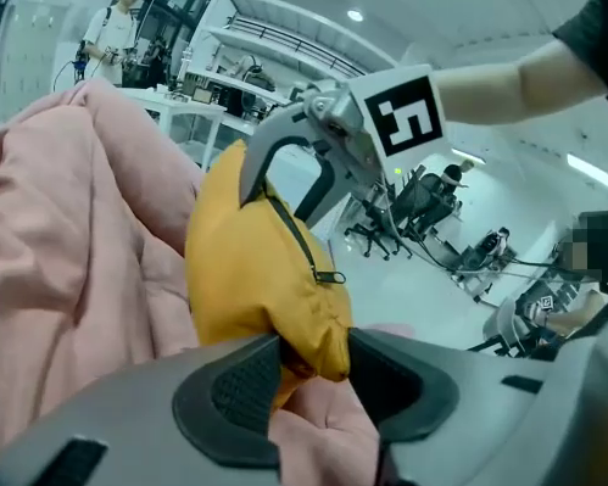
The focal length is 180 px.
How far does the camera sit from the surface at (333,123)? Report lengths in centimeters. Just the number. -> 14.9
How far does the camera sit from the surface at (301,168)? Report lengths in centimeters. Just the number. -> 108.1
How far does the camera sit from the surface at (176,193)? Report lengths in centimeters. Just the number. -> 31.5
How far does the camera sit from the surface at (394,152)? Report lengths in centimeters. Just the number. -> 15.2
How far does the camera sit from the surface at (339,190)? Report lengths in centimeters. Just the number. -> 21.3
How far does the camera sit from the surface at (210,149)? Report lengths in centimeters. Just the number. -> 155.9
